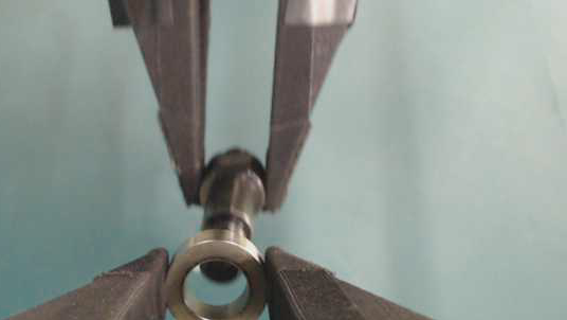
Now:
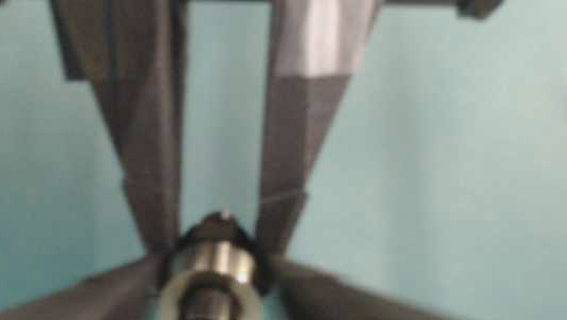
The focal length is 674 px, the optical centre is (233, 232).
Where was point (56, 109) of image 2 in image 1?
[76, 97]
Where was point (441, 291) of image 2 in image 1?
[434, 265]
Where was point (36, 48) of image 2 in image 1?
[57, 41]
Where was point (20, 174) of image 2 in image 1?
[43, 155]
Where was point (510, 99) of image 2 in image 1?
[499, 91]
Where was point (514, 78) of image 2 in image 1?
[504, 73]
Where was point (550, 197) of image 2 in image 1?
[536, 181]
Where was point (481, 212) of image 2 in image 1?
[472, 194]
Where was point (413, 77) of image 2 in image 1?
[408, 71]
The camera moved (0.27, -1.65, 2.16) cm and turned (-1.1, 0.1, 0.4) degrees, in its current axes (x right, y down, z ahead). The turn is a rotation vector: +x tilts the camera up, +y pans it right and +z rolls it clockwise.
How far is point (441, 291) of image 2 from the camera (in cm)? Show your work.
Same point in image 1: (434, 265)
Lens distortion: small
Corrected for the turn = (434, 265) rotated by (1.1, -0.1, -0.4) degrees = (433, 251)
Disparity in y = 251 − 291 = -40 px
Pixels from centre = 251 − 232 = 19 px
Depth = (focal length × move down − pixels from centre × move ahead) ÷ disparity = (674 × (-1.65) − 19 × 2.16) ÷ (-40) = (-1112.1 − 41.04) ÷ (-40) = -1153.14 ÷ (-40) = 28.8 cm
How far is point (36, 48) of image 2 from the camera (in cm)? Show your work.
Same point in image 1: (57, 41)
Lens distortion: small
Corrected for the turn = (57, 41) rotated by (1.1, -0.1, -0.4) degrees = (53, 28)
Disparity in y = 28 − 48 = -20 px
Pixels from centre = 28 − 232 = -204 px
Depth = (focal length × move down − pixels from centre × move ahead) ÷ disparity = (674 × (-1.65) − (-204) × 2.16) ÷ (-20) = (-1112.1 − (-440.64)) ÷ (-20) = -671.46 ÷ (-20) = 33.6 cm
